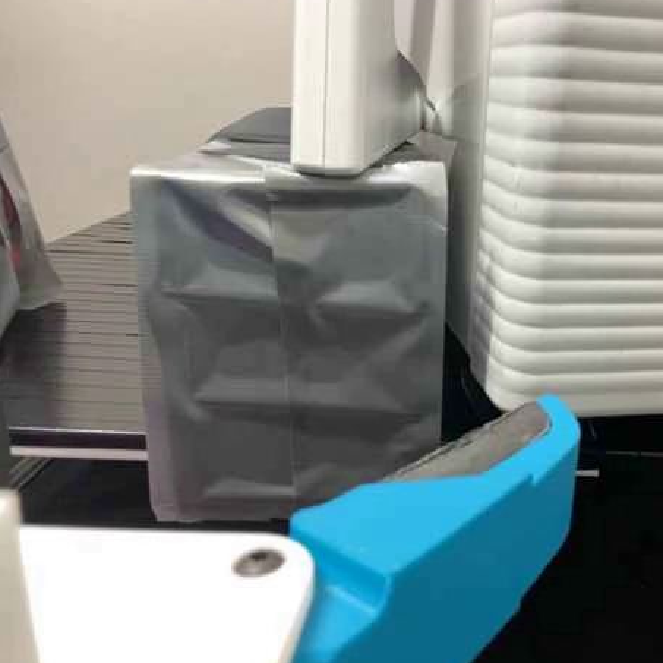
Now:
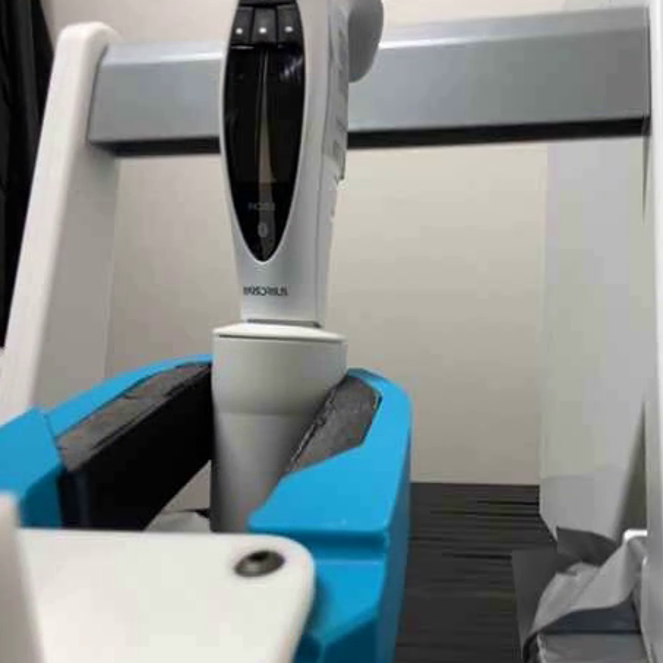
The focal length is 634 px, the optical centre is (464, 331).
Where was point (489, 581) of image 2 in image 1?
hidden
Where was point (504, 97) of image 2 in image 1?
out of view
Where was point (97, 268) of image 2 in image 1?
out of view
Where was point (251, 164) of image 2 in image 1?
moved
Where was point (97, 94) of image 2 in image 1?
out of view
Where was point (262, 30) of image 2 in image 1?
out of view
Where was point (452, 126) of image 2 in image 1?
out of view
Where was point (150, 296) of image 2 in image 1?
out of view
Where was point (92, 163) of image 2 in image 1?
out of view
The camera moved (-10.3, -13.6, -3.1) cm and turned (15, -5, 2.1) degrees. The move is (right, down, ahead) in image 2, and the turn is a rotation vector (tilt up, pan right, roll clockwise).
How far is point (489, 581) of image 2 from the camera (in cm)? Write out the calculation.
Same point in image 1: hidden, so can't triangulate
Depth by eye: about 55.3 cm
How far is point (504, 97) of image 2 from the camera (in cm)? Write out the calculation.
Same point in image 1: out of view, so can't triangulate
Depth by eye: about 26.6 cm
